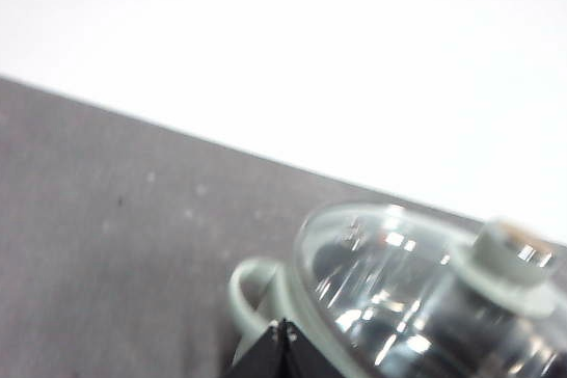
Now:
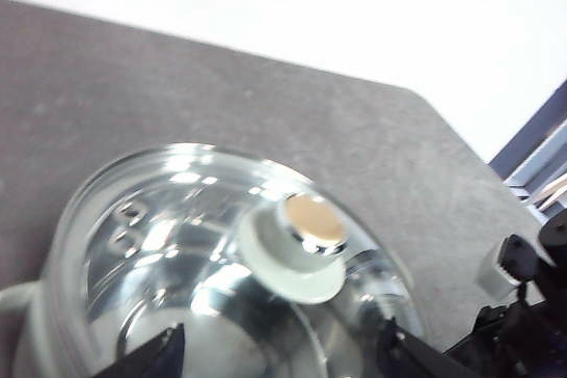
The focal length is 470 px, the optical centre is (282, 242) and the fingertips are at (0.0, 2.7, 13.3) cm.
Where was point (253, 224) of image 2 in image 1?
[465, 250]
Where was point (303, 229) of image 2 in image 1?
[516, 240]
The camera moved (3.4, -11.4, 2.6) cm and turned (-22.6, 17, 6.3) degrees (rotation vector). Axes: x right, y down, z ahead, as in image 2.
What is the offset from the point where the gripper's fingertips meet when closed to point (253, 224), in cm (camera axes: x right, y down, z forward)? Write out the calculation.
Same point in image 1: (465, 250)
Lens distortion: small
With the camera's turn undone = (465, 250) rotated by (22.6, -17, -6.3) degrees = (313, 48)
Parallax in y = 48 - 224 = -176 px
Pixels from centre = 48 - 242 = -194 px
Depth = (focal length * move down - pixels from centre * move ahead) / parallax = (470 * (-11.4) - (-194) * 2.6) / (-176) = (-5358 - (-504.4)) / (-176) = -4853.6 / (-176) = 27.6 cm
Right of the camera = (x - centre x) * depth / focal length = (253 - 282) * 27.6 / 470 = -1.7 cm
Down from the camera = (y - centre y) * depth / focal length = (224 - 242) * 27.6 / 470 = -1.1 cm
From the fingertips = (right, down, depth) - fingertips = (-1.7, -1.1, 27.6) - (0.0, 2.7, 13.3) = (-1.7, -3.8, 14.3) cm
Between the fingers? no
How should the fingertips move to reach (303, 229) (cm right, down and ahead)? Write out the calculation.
Same point in image 1: (516, 240)
Lens distortion: small
With the camera's turn undone = (516, 240) rotated by (22.6, -17, -6.3) degrees = (360, 34)
Parallax in y = 34 - 229 = -195 px
Pixels from centre = 34 - 242 = -208 px
Depth = (focal length * move down - pixels from centre * move ahead) / parallax = (470 * (-11.4) - (-208) * 2.6) / (-195) = (-5358 - (-540.8)) / (-195) = -4817.2 / (-195) = 24.7 cm
Right of the camera = (x - centre x) * depth / focal length = (303 - 282) * 24.7 / 470 = 1.1 cm
Down from the camera = (y - centre y) * depth / focal length = (229 - 242) * 24.7 / 470 = -0.7 cm
From the fingertips = (right, down, depth) - fingertips = (1.1, -0.7, 24.7) - (0.0, 2.7, 13.3) = (1.1, -3.4, 11.4) cm
Between the fingers? no
